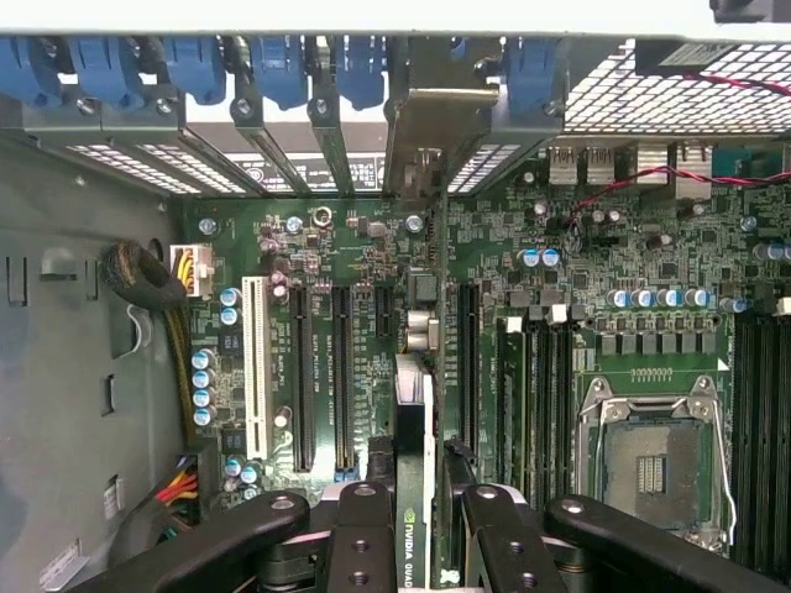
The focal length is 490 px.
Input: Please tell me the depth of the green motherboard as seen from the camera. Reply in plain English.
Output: Close to 9.6 inches.
